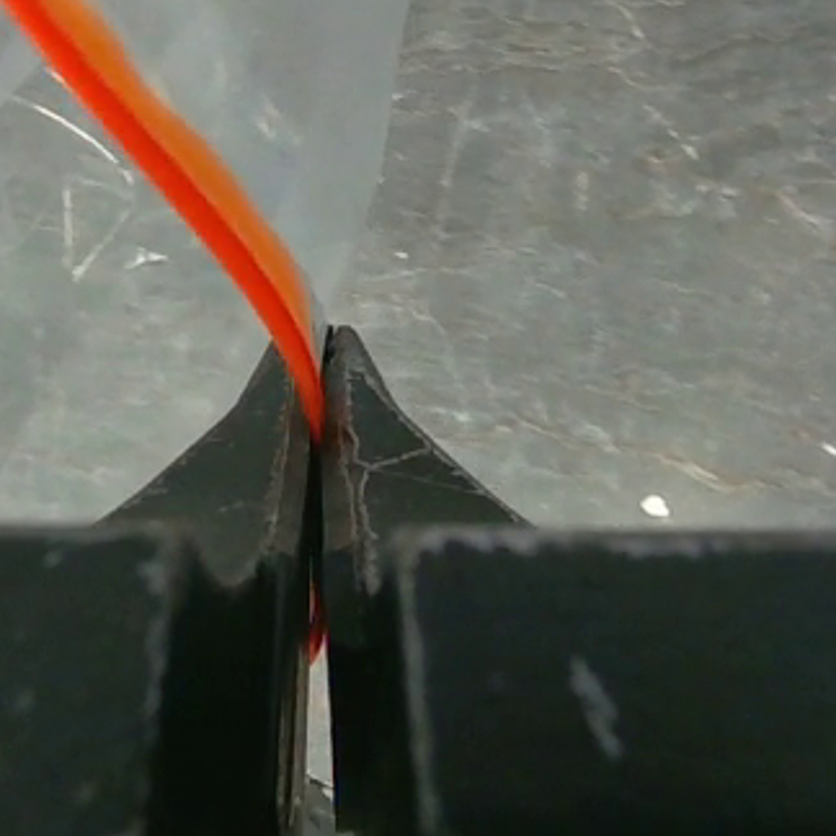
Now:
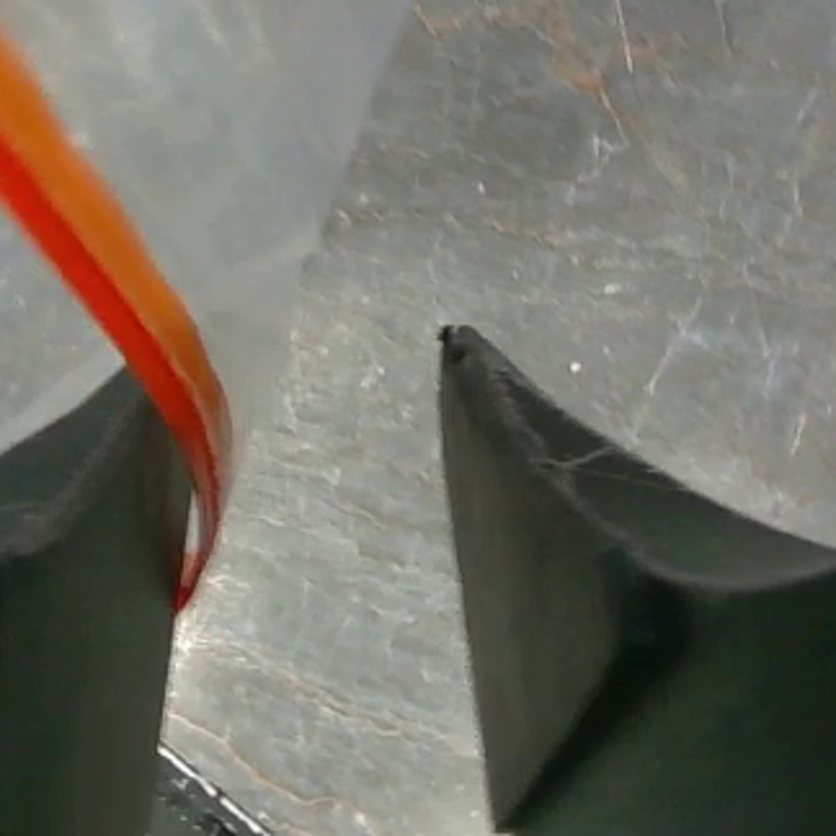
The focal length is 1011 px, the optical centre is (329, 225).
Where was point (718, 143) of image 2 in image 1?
out of view
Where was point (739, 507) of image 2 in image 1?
[546, 274]
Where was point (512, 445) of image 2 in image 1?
on the gripper
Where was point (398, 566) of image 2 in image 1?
hidden
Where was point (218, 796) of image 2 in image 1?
hidden
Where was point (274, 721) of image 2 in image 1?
hidden
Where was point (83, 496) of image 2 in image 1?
on the gripper
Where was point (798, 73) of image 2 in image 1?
out of view
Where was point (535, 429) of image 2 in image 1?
on the gripper
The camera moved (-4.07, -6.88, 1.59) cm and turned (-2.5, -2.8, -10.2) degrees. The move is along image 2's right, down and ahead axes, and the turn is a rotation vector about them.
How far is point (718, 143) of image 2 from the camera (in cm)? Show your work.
Match in image 1: out of view, so can't triangulate
Depth ~ 28.9 cm
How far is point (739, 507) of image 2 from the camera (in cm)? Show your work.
Match in image 1: (546, 274)
Lens distortion: small
Corrected for the turn = (546, 274) rotated by (2.5, 2.8, 10.2) degrees = (589, 273)
Parallax in y = 273 - 507 = -234 px
Pixels from centre = 273 - 225 = 48 px
Depth = (focal length * move down - pixels from centre * move ahead) / parallax = (1011 * (-6.88) - 48 * 1.59) / (-234) = (-6955.68 - 76.32) / (-234) = -7032 / (-234) = 30.1 cm
